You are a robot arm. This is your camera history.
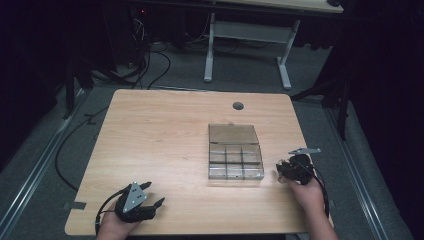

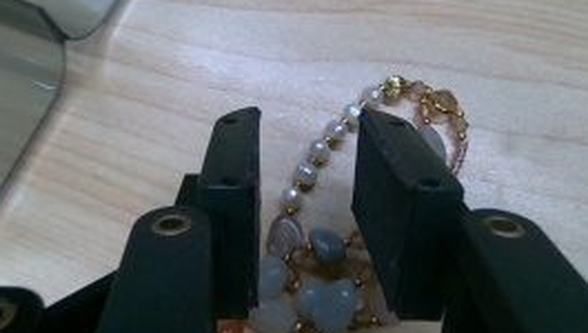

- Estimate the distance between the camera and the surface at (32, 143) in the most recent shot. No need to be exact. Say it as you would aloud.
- Thirteen centimetres
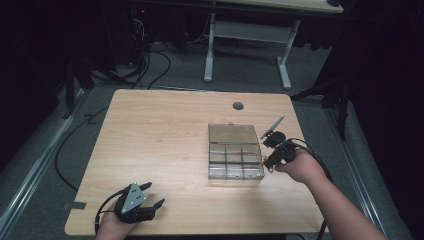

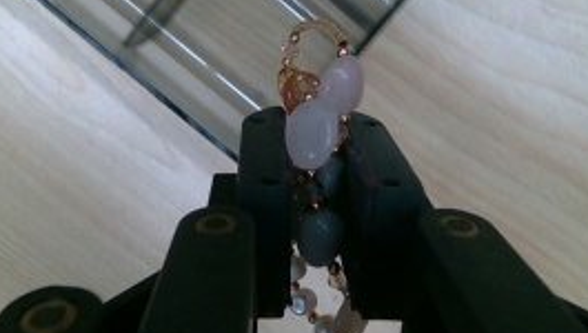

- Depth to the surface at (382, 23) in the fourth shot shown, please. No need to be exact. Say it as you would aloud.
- Eighteen centimetres
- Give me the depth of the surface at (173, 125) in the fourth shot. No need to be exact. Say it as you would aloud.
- Nineteen centimetres
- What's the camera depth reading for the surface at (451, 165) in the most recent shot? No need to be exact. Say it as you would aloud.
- Twenty centimetres
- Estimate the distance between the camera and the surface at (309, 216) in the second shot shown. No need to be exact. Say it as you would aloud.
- Twelve centimetres
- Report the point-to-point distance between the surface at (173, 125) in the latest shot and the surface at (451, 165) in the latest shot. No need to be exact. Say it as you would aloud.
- Eleven centimetres
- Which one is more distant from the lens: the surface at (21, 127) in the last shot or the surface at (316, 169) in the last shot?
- The surface at (21, 127) in the last shot
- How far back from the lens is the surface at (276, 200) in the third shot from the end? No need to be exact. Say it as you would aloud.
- Twelve centimetres
